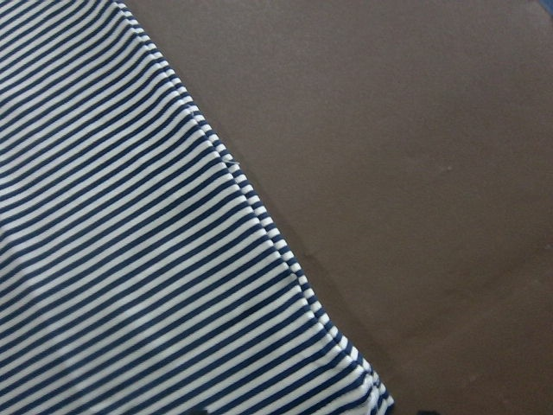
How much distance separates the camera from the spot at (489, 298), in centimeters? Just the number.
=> 17.2
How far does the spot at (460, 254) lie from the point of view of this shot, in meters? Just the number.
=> 0.177
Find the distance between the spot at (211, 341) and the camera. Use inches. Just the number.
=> 7.2
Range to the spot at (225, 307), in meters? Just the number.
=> 0.184
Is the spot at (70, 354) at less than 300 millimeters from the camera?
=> Yes.
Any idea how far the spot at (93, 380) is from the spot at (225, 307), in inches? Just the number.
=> 2.8
